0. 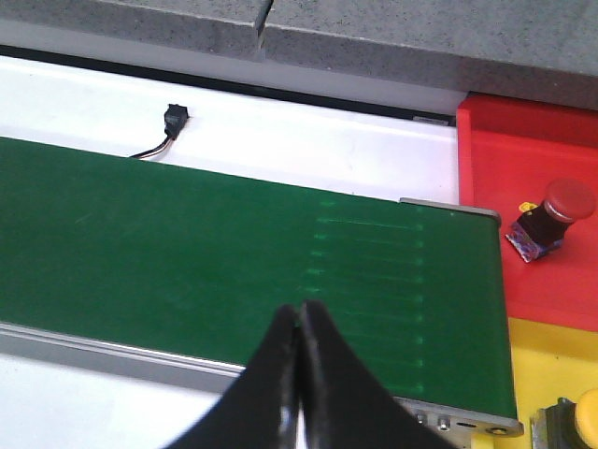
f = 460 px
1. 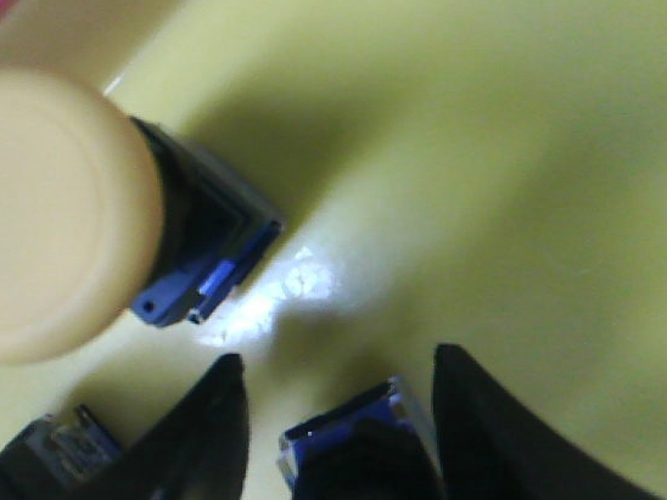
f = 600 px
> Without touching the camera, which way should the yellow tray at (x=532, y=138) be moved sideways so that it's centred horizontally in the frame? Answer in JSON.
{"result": "left"}
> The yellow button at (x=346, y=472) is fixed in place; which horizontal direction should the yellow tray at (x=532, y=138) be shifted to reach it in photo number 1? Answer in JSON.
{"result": "left"}
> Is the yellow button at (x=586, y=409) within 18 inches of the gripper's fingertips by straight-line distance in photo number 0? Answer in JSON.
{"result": true}
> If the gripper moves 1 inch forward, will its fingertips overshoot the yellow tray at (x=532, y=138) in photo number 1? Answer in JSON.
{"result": false}
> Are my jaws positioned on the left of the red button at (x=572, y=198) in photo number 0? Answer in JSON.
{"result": true}
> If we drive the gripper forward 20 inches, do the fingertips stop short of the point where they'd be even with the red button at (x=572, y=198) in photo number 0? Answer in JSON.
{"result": false}
